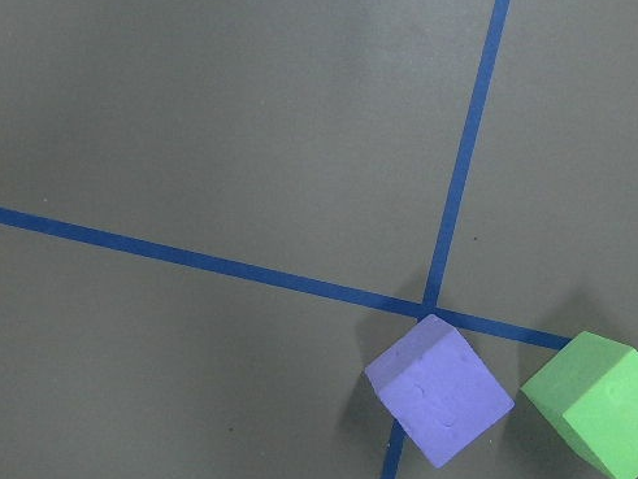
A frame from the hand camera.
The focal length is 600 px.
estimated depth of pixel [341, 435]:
40.5 cm
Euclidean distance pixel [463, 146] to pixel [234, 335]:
20.0 cm
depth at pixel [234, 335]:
39.8 cm
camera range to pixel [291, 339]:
40.1 cm
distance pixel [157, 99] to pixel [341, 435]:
25.3 cm
